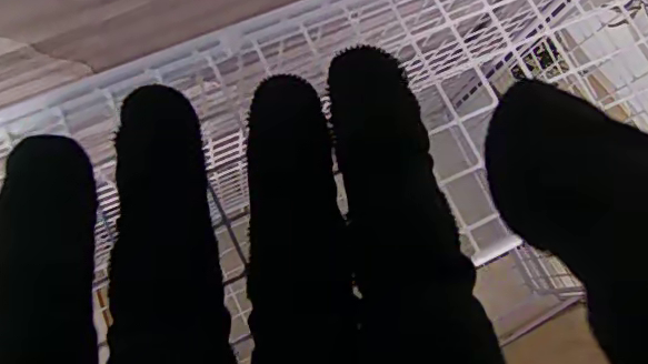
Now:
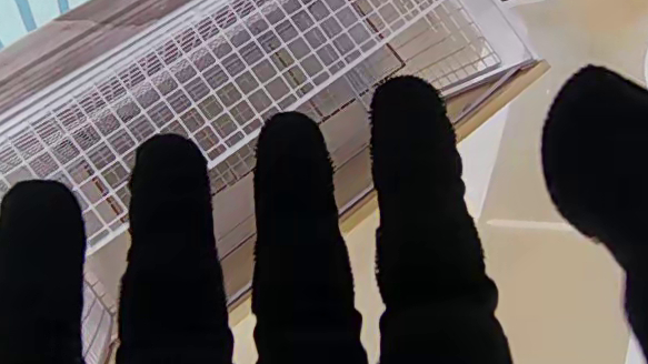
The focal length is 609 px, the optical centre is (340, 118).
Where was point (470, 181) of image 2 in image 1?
out of view
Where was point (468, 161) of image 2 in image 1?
out of view
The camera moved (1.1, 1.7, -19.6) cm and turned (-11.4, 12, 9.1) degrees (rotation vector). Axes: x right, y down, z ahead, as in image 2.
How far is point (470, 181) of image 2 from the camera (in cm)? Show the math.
In image 1: out of view, so can't triangulate
Depth ≈ 66.1 cm
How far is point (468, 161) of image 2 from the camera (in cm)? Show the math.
In image 1: out of view, so can't triangulate
Depth ≈ 66.5 cm
